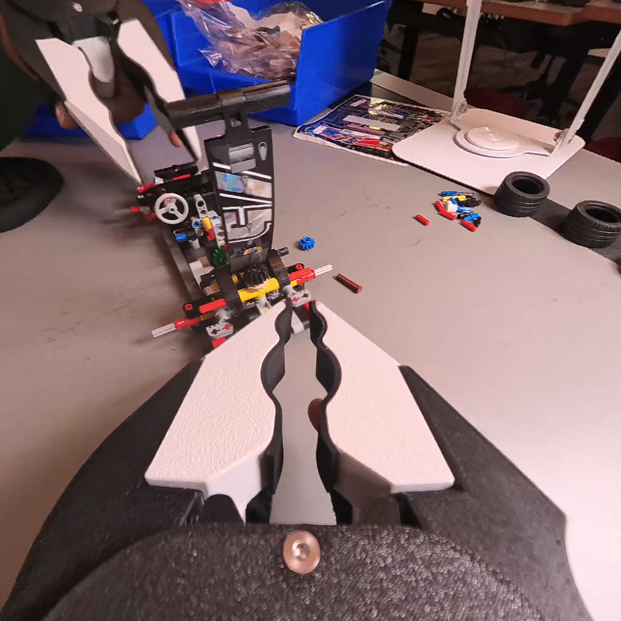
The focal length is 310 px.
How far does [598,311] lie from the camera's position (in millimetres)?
240

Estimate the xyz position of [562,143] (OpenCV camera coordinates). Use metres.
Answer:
(0.292, -0.191, 0.387)

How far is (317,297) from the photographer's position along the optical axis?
9.69 inches

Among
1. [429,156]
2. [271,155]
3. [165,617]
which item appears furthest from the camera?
[429,156]

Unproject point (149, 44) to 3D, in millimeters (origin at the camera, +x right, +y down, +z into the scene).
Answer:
(-124, -202, 254)

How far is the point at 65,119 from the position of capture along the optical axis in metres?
0.253

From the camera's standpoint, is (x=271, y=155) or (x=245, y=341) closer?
(x=245, y=341)

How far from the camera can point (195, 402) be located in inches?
3.11

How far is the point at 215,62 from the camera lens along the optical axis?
50.0cm

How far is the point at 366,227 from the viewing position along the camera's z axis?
0.309m

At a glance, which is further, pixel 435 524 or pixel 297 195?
pixel 297 195

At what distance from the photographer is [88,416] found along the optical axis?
0.584 ft

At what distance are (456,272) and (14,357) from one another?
33.2 cm

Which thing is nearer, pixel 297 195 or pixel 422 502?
pixel 422 502

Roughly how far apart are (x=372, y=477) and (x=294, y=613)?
2.8 cm

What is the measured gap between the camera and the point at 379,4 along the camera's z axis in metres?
0.510

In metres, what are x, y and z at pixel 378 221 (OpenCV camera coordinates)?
(0.066, -0.084, 0.315)

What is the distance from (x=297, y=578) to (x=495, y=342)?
219 millimetres

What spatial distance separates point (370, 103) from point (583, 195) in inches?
13.24

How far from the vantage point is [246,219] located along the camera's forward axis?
163mm

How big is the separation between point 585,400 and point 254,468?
22.0 cm

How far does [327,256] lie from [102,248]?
0.660ft

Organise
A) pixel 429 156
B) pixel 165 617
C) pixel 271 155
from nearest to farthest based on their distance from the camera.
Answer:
1. pixel 165 617
2. pixel 271 155
3. pixel 429 156
